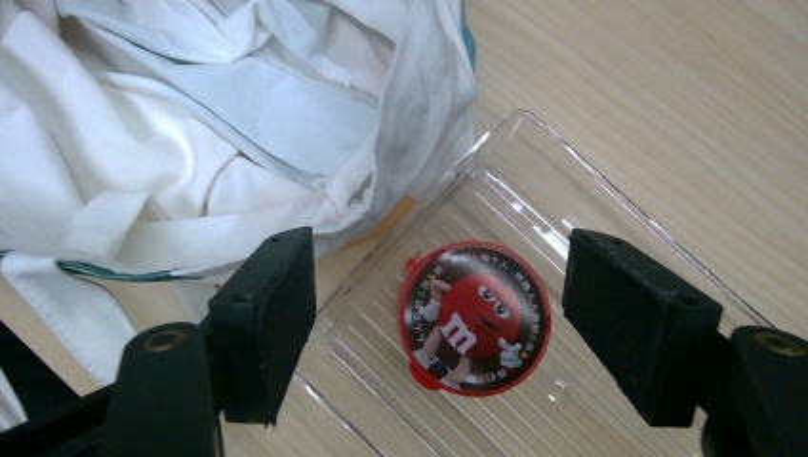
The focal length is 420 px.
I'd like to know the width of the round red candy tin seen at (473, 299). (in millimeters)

62 mm

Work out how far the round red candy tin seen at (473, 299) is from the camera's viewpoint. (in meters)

0.171 m

